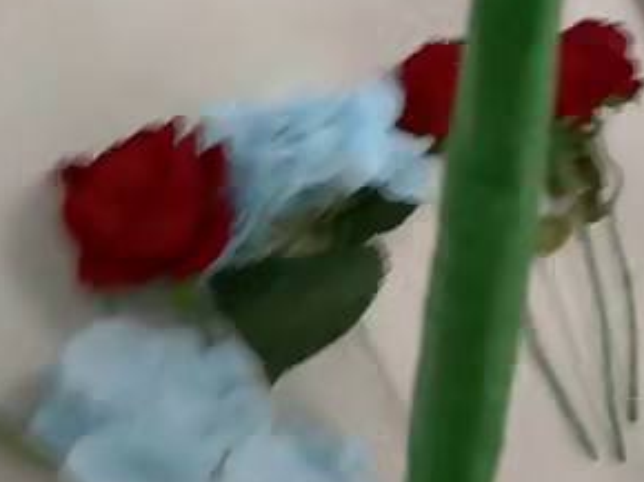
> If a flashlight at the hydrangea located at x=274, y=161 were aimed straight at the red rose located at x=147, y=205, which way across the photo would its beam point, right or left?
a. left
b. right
a.
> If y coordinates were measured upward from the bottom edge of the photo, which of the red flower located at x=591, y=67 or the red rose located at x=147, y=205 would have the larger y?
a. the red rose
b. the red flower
b.
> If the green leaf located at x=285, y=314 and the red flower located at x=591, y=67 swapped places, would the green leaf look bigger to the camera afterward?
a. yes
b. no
b.
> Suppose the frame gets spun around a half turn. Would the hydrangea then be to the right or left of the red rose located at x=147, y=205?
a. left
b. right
a.
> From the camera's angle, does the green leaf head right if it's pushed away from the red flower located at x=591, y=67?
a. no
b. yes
a.
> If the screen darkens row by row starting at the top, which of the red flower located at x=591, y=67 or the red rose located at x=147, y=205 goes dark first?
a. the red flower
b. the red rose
a.
